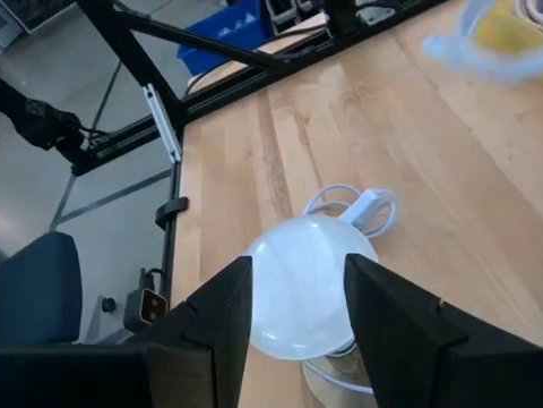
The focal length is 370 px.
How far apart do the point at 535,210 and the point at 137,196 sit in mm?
2176

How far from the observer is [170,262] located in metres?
0.519

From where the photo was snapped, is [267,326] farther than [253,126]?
No

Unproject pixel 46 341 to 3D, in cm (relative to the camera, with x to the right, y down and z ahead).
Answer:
(-62.2, 38.0, 98.9)

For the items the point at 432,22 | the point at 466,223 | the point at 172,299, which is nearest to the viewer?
the point at 466,223

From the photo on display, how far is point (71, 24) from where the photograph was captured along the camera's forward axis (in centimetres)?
519.2

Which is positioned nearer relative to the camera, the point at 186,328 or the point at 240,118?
the point at 186,328

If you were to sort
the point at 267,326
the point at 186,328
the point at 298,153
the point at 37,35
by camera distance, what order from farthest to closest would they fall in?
the point at 37,35
the point at 298,153
the point at 267,326
the point at 186,328

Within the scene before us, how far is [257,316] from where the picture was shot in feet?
0.711

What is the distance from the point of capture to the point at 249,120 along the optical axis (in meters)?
0.662

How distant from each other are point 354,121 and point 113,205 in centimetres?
208.0

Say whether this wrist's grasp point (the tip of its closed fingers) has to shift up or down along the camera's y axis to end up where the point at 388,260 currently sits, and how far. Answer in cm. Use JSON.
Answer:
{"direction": "down", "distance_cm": 4.0}

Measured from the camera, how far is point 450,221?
386 millimetres

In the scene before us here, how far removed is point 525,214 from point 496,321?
11.4 cm

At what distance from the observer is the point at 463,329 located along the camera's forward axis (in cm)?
6.3

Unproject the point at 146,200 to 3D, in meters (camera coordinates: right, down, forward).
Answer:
(-0.750, -0.024, 2.175)

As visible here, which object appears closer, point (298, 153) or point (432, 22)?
point (298, 153)

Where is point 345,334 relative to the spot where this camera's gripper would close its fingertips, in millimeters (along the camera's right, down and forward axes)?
(32, 50, 86)

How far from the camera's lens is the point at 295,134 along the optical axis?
1.908ft

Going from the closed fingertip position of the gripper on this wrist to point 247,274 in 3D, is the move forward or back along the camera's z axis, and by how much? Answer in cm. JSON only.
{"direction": "back", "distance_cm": 1.8}

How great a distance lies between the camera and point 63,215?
246.8 centimetres

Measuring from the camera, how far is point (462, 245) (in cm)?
36.5

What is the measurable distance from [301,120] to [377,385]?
545 mm

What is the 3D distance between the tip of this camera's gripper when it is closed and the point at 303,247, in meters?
0.124

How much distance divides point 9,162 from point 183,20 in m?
2.212

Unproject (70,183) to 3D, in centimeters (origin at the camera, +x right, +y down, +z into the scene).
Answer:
(-152.7, -15.9, 273.2)

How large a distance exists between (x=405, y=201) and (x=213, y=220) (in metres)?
0.266
